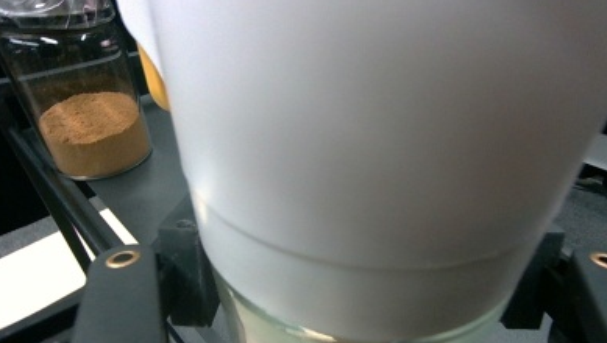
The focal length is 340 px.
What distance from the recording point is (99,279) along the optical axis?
0.206 ft

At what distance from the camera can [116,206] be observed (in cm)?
19.2

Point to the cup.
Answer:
(373,122)

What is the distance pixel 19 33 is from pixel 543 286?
0.227m

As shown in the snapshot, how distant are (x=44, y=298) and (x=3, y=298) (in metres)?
0.054

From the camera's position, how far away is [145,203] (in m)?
0.195

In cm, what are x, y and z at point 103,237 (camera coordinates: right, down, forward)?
(-9.5, 3.2, 16.3)

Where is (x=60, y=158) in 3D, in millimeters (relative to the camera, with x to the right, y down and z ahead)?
(-143, -8, 201)

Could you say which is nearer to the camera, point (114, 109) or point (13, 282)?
point (114, 109)

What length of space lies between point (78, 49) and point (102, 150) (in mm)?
57

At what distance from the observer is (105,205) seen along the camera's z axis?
19.3cm

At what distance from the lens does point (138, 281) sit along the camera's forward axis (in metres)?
0.063

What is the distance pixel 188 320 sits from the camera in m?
0.080

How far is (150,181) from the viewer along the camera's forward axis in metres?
0.210

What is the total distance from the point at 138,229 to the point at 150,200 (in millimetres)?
23

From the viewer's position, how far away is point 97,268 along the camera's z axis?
66 millimetres

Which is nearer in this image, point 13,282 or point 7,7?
point 7,7

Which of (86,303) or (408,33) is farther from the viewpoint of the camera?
(86,303)
